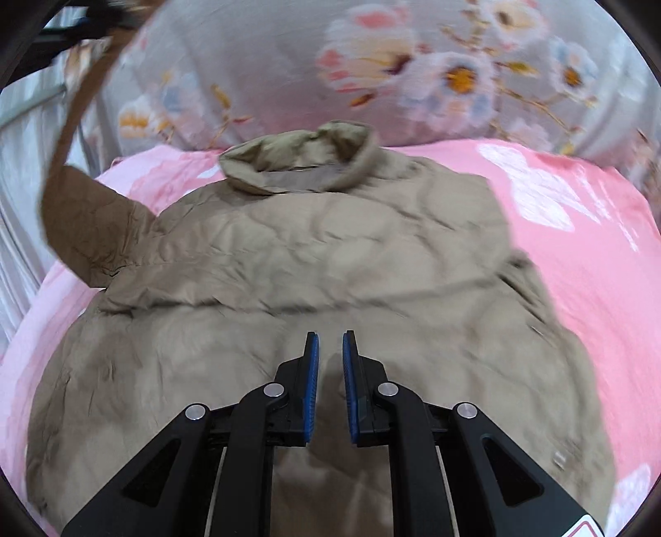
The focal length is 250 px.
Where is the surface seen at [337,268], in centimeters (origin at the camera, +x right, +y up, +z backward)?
(0.3, 0.7, -19.1)

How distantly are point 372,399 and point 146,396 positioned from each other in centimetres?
12.4

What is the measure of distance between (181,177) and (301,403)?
1.765ft

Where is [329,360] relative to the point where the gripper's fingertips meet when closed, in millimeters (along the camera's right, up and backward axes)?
(-3, -7, -1)

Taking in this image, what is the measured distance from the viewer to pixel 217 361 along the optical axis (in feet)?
0.407

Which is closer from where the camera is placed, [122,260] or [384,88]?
[122,260]

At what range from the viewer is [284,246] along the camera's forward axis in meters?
0.213

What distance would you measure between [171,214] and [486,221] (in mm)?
391

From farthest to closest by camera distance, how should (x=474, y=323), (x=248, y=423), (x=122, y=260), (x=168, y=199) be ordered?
(x=168, y=199)
(x=122, y=260)
(x=474, y=323)
(x=248, y=423)

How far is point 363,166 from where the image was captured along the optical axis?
0.281 metres

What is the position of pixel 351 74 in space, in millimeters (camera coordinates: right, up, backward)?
(33, 351, -342)

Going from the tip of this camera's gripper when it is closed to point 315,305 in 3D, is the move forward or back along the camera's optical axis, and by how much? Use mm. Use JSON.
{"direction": "forward", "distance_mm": 27}

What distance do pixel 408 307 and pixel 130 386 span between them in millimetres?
178

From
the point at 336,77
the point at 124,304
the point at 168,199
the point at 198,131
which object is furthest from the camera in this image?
the point at 198,131

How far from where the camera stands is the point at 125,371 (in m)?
0.117

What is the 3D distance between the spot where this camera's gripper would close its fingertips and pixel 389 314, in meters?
0.038

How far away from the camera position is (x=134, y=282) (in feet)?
0.668

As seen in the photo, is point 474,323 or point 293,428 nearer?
point 293,428

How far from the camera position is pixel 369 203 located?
0.260 m

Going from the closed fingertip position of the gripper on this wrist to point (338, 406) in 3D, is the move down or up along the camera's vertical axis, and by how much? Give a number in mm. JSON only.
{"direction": "down", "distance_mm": 26}

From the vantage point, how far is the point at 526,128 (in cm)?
37.4

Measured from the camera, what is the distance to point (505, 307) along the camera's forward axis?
135mm

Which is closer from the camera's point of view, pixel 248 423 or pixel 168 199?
pixel 248 423

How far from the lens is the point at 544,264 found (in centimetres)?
20.8

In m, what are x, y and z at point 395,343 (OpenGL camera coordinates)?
(0.033, -0.034, -0.129)

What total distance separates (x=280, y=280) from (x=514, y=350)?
0.156 metres

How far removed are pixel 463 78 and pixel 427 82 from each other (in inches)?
3.09
